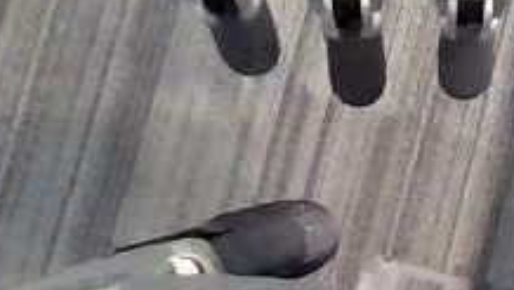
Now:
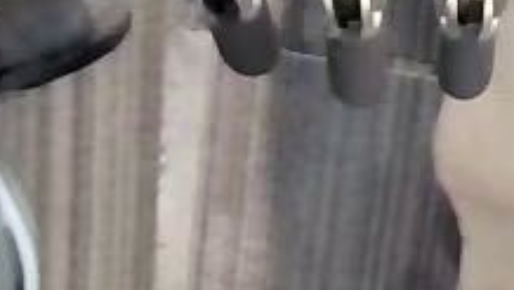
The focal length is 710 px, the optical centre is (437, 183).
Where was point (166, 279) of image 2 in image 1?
out of view
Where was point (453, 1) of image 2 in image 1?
on the gripper
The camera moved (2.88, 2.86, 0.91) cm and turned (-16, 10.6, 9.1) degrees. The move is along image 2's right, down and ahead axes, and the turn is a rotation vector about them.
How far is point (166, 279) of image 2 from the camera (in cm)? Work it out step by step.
In image 1: out of view, so can't triangulate
Estimated depth ≈ 62.7 cm
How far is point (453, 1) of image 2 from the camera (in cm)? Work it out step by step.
In image 1: it moves with the camera, so can't triangulate
Estimated depth ≈ 14.6 cm
